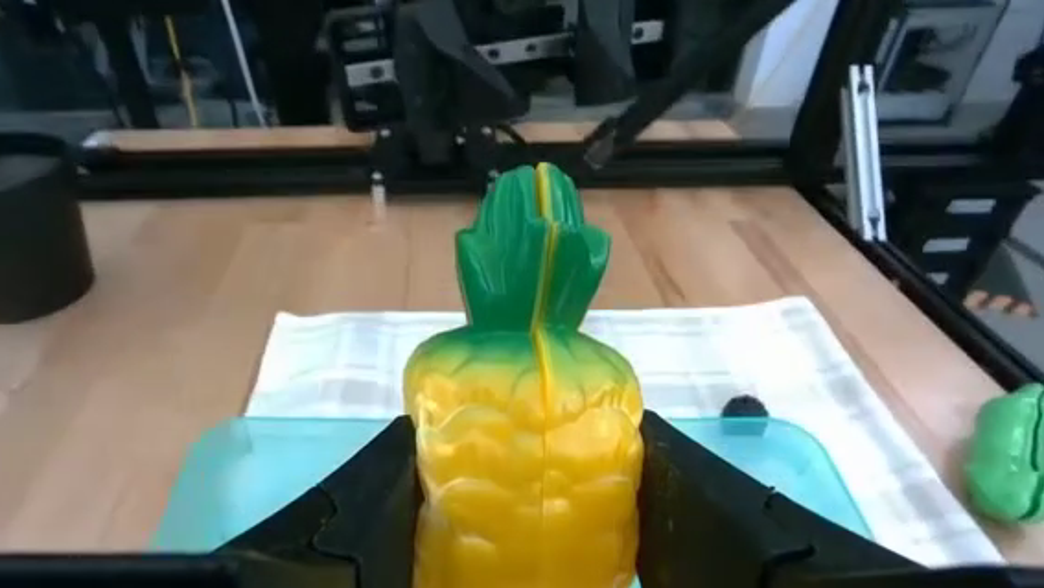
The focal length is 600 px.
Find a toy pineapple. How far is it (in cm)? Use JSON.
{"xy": [525, 443], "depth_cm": 8.4}
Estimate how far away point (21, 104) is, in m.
3.108
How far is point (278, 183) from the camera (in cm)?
56.4
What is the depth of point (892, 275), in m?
0.475
